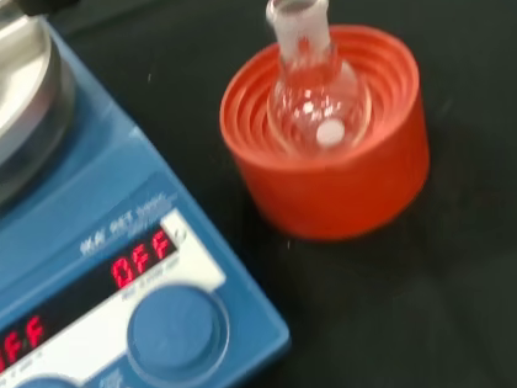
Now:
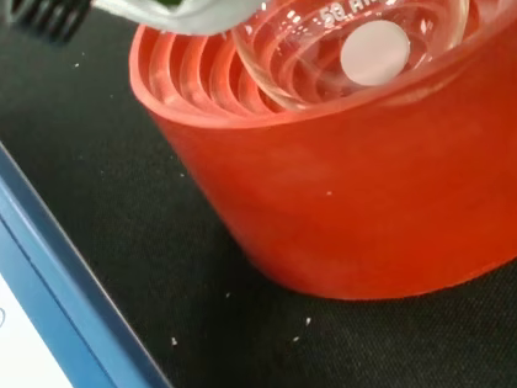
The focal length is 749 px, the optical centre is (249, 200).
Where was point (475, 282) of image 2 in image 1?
[360, 235]
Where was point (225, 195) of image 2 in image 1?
[261, 189]
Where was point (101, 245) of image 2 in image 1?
hidden
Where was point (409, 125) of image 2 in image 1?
[340, 177]
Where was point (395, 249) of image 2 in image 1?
[330, 220]
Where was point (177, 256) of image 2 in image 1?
[225, 208]
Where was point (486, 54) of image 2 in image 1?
[371, 155]
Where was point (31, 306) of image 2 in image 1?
[195, 231]
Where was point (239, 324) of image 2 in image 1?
[257, 244]
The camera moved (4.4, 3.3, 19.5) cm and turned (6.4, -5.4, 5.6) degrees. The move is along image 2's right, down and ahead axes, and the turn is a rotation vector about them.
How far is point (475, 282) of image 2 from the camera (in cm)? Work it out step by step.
Match in image 1: (360, 235)
Lens distortion: small
Without the rotation = (360, 235) rotated by (-6.4, 5.4, -5.6) degrees = (442, 306)
Disparity in x = 442 - 475 = -33 px
Pixels from centre = 442 - 249 = 193 px
Depth = (focal length * move right - pixels from centre * move ahead) / disparity = (749 * 4.4 - 193 * 19.5) / (-33) = (3295.6 - 3763.5) / (-33) = -467.9 / (-33) = 14.2 cm
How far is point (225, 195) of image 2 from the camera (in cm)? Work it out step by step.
Match in image 1: (261, 189)
Lens distortion: small
Without the rotation = (261, 189) rotated by (-6.4, 5.4, -5.6) degrees = (335, 268)
Disparity in x = 335 - 225 = 110 px
Pixels from centre = 335 - 249 = 86 px
Depth = (focal length * move right - pixels from centre * move ahead) / disparity = (749 * 4.4 - 86 * 19.5) / 110 = (3295.6 - 1677) / 110 = 1618.6 / 110 = 14.7 cm
